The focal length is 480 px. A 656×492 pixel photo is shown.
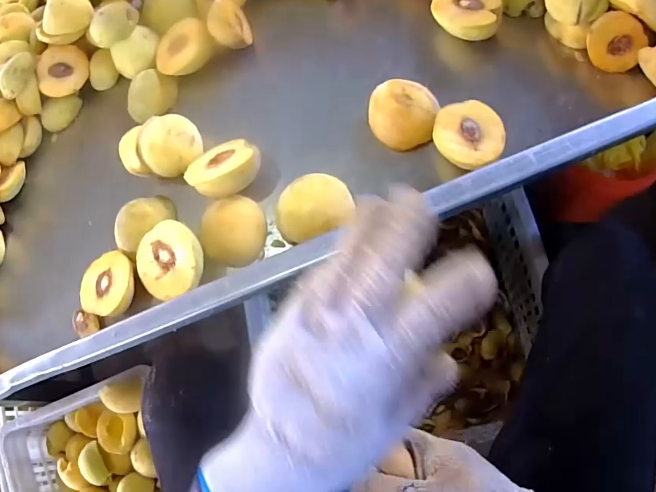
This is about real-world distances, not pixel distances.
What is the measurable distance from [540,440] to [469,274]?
0.641 ft

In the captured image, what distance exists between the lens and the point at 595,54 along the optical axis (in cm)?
39.1

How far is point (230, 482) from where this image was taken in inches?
8.63

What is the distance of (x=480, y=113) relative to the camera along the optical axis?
0.389 meters

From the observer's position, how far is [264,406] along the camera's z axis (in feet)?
0.760

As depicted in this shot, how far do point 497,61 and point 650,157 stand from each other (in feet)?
1.011

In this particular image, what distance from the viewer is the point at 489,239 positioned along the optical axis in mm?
722

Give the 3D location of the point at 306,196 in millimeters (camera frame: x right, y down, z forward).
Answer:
(-18, -42, 402)

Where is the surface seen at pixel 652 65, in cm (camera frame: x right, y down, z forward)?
(31.9, -17.9, 35.8)

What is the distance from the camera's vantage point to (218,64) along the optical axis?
0.521m

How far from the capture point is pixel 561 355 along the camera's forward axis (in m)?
0.335

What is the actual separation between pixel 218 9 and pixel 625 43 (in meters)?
0.421

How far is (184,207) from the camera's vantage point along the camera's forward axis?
505 mm

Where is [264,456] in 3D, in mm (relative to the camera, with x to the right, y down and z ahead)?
(-30, 105, 222)

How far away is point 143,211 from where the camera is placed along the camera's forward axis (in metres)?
0.444
